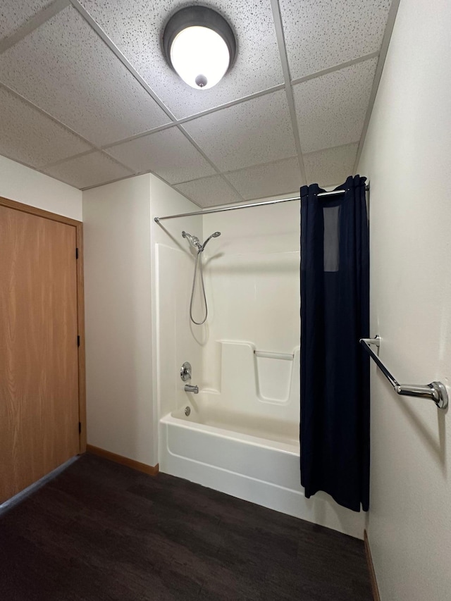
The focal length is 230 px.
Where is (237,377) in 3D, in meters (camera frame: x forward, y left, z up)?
(2.32, -0.13, -0.79)

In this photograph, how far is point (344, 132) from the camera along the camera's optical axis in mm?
1332

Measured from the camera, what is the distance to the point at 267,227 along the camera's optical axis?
2.32m

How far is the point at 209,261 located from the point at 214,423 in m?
1.69

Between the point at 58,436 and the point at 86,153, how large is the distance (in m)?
2.21

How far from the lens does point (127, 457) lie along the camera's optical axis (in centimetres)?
191

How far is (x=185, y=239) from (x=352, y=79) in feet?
5.35

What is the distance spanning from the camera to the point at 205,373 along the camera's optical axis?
8.45 ft

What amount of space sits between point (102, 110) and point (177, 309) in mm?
1460

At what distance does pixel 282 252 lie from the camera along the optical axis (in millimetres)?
2240

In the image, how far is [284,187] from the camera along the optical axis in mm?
2070

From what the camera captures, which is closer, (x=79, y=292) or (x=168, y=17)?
(x=168, y=17)

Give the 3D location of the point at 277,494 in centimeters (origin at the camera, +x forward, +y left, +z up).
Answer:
(149, -35, -128)

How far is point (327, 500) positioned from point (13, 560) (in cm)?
178

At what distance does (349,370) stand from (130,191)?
6.75ft

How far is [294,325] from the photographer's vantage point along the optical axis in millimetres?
2201

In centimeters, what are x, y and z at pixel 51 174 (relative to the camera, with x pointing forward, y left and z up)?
(180, 139, 101)

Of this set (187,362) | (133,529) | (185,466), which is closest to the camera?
(133,529)

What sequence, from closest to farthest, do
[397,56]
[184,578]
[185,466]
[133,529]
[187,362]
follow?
1. [397,56]
2. [184,578]
3. [133,529]
4. [185,466]
5. [187,362]

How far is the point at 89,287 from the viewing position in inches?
81.2

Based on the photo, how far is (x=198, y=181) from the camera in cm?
195

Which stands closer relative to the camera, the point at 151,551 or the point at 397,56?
the point at 397,56

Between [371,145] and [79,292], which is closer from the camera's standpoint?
[371,145]
